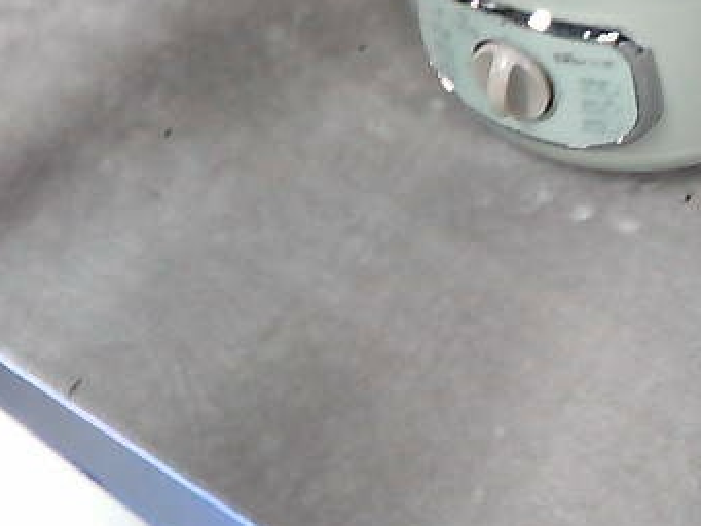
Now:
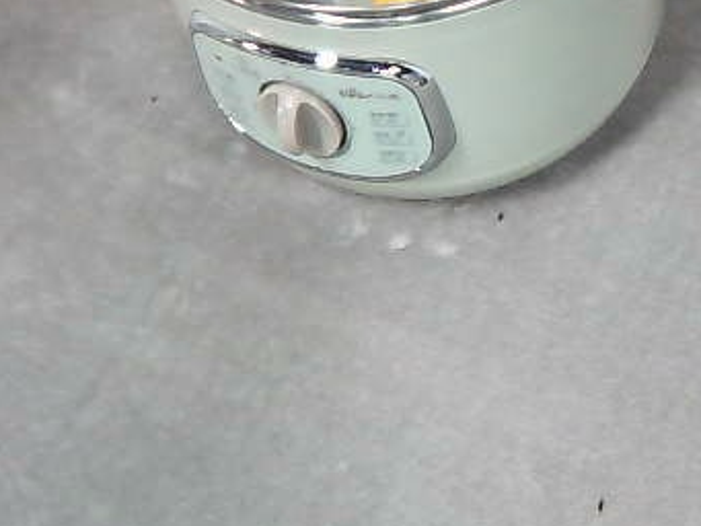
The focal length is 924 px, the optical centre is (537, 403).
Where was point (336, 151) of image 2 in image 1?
[539, 115]
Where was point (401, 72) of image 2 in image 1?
[619, 40]
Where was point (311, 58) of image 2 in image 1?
[525, 18]
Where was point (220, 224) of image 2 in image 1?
[410, 178]
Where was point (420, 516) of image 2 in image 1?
[571, 491]
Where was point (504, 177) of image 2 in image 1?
[699, 158]
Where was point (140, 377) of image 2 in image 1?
[320, 318]
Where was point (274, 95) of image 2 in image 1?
[489, 54]
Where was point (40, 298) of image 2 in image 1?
[237, 232]
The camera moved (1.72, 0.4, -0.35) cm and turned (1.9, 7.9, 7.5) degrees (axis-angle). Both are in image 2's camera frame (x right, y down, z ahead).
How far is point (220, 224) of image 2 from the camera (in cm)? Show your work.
In image 1: (410, 178)
Lens distortion: small
Corrected for the turn = (410, 178) rotated by (-1.9, -7.9, -7.5) degrees = (251, 231)
Parallax in x = 251 - 220 = 31 px
Pixels from centre = 251 - 537 = -286 px
Depth = (focal length * move right - pixels from centre * move ahead) / parallax = (924 * 1.72 - (-286) * (-0.35)) / 31 = (1589.28 - 100.1) / 31 = 1489.18 / 31 = 48.0 cm
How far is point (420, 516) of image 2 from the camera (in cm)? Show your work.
In image 1: (571, 491)
Lens distortion: small
Corrected for the turn = (571, 491) rotated by (-1.9, -7.9, -7.5) degrees = (457, 525)
Parallax in x = 457 - 420 = 37 px
Pixels from centre = 457 - 537 = -80 px
Depth = (focal length * move right - pixels from centre * move ahead) / parallax = (924 * 1.72 - (-80) * (-0.35)) / 37 = (1589.28 - 28) / 37 = 1561.28 / 37 = 42.2 cm
